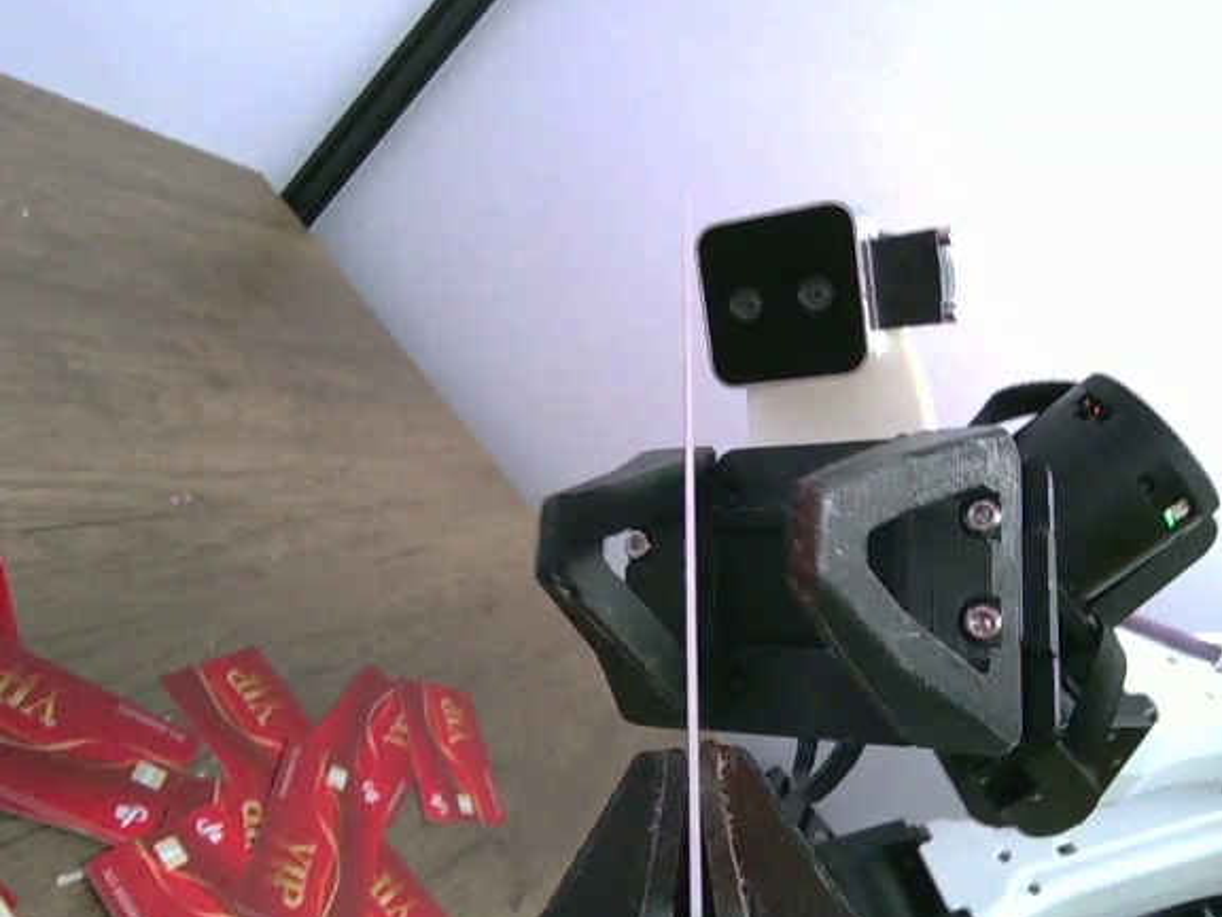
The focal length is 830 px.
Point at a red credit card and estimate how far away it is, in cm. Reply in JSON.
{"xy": [54, 710], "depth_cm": 30.0}
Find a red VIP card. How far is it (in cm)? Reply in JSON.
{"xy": [450, 754], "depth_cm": 44.6}
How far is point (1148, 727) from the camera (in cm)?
29.8
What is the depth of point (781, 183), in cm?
71.8
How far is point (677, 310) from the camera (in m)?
0.750
